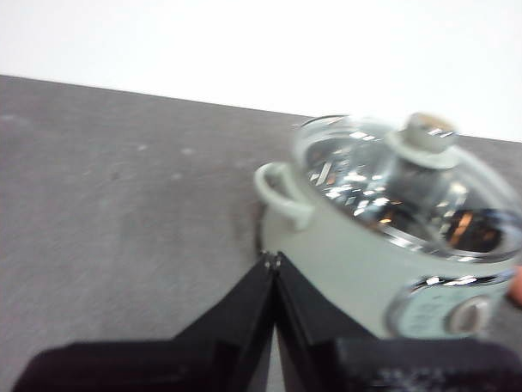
Measured at the fingertips, my distance to the pot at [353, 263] is 0.197 meters.
